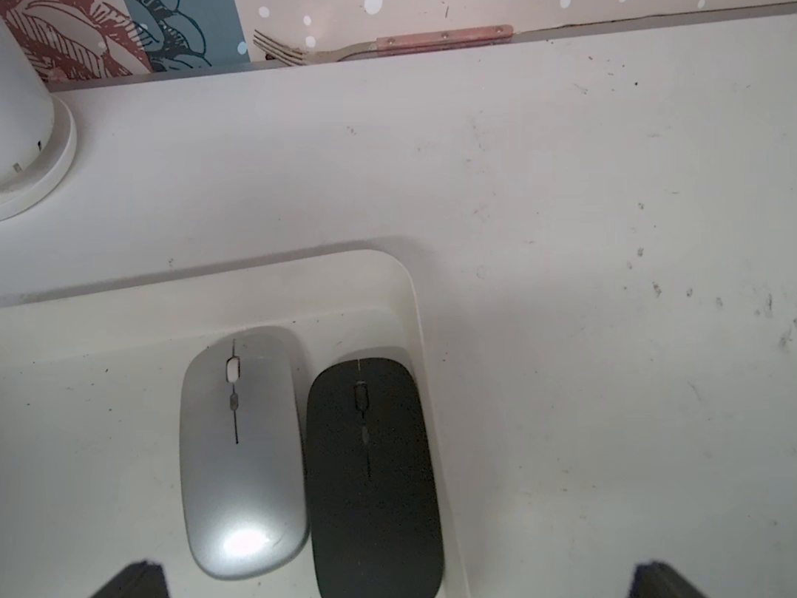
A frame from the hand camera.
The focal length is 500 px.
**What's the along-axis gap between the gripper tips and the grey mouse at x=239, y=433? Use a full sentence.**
Depth-wise, along the approach, the grey mouse at x=239, y=433 lies in front of the fingers by 0.121 m.

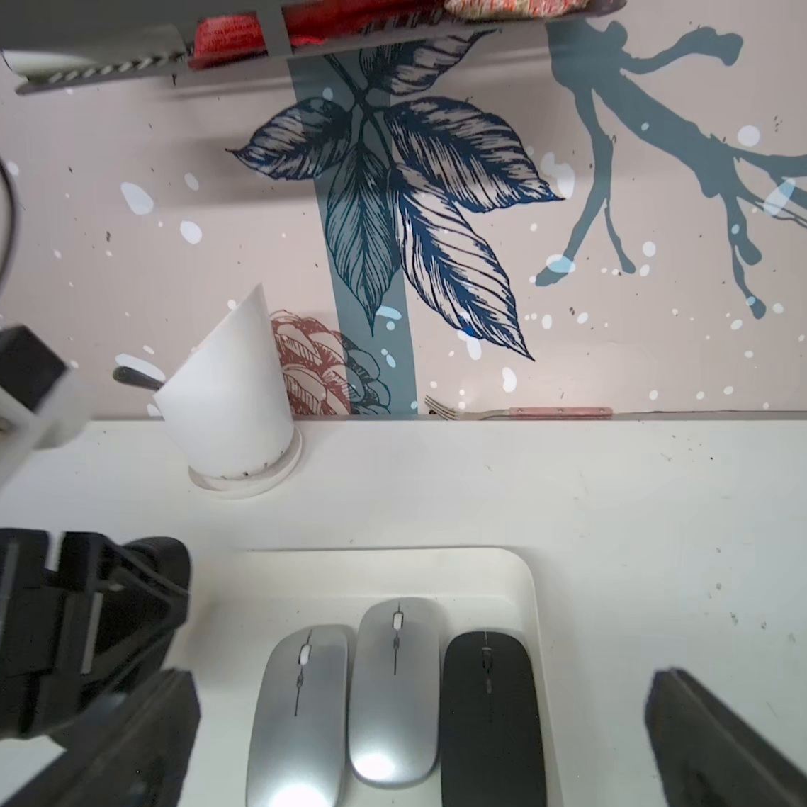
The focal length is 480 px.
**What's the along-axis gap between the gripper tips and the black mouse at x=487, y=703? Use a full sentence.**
Depth-wise, along the approach, the black mouse at x=487, y=703 lies in front of the fingers by 0.124 m.

